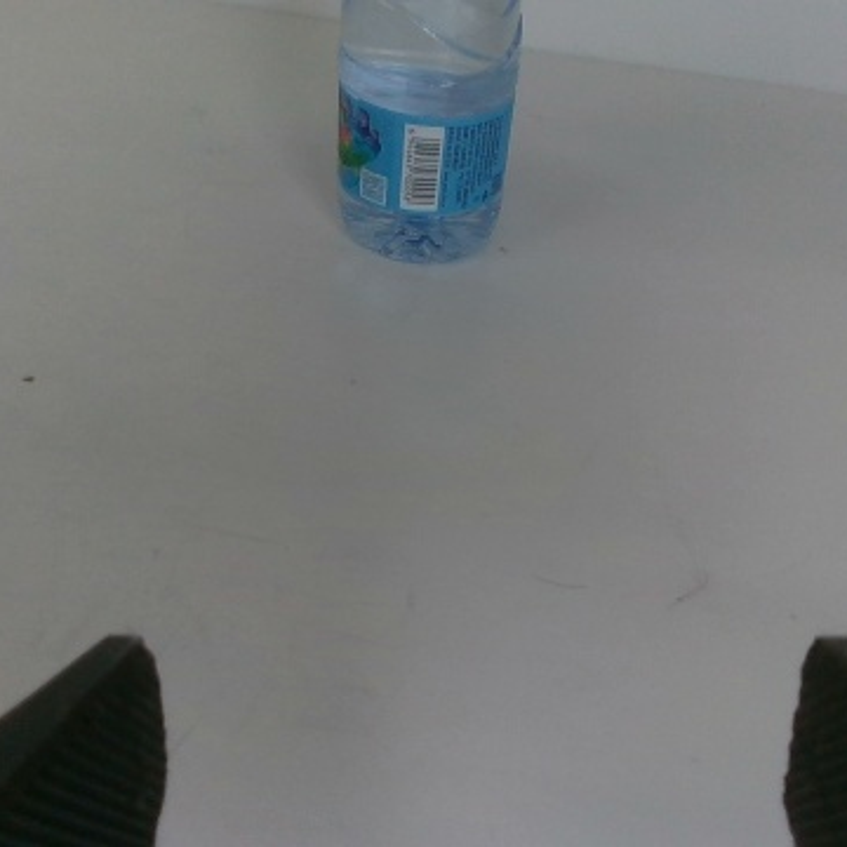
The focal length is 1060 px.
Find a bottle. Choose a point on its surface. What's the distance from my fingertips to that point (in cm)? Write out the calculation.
Where the fingertips would meet: pixel (488, 705), depth: about 11.9 cm
Bottle: pixel (431, 50), depth: about 36.0 cm
Ahead = object depth - fingertip depth = 36.0 - 11.9 = 24.1 cm
Right of the fingertips: about -0.6 cm
Down from the fingertips: about -15.7 cm
Total distance = sqrt(ahead^2 + right^2 + down^2) = sqrt(24.1^2 + (-0.6)^2 + (-15.7)^2) = 28.8 cm
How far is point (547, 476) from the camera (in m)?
0.32
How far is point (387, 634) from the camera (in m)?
0.27
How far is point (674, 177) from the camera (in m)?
0.47
